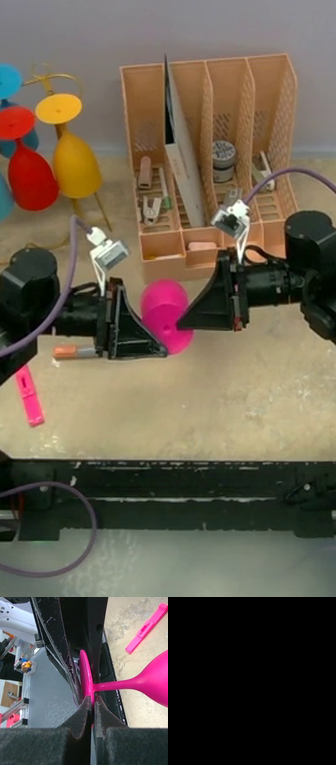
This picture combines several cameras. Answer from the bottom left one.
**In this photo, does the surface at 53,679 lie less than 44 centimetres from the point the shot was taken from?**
No

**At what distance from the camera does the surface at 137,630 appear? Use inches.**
~19 inches

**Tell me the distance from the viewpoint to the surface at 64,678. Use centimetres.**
~20 centimetres

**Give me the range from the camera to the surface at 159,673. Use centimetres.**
~14 centimetres

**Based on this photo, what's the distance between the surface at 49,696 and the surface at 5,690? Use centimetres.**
~225 centimetres

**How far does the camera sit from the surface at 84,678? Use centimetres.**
~16 centimetres

